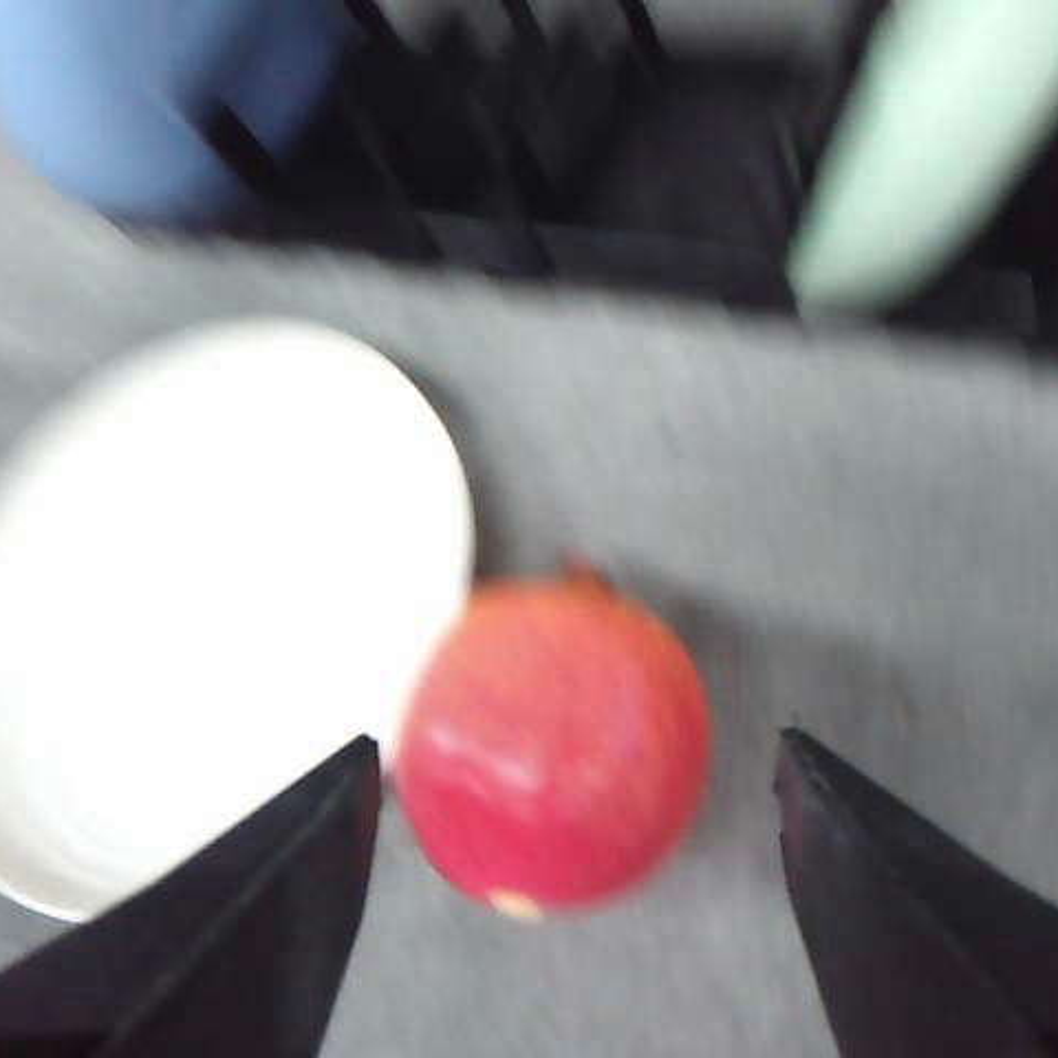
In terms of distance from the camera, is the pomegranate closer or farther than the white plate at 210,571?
closer
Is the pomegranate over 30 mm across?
yes
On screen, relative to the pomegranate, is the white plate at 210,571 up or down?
up
